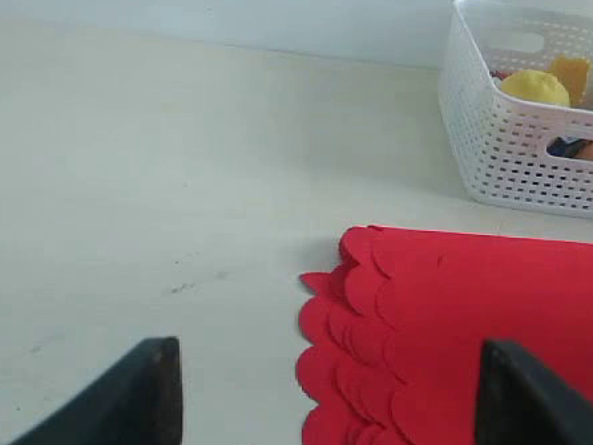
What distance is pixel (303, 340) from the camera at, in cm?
Approximately 35.5 centimeters.
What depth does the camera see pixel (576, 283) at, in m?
Looks like 0.410 meters.
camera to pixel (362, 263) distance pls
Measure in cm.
It's 39.7 centimeters away.
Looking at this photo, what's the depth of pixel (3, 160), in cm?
Estimated at 45.4 centimeters.
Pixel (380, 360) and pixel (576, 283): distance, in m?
approx 0.152 meters
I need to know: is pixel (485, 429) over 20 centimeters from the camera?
nope
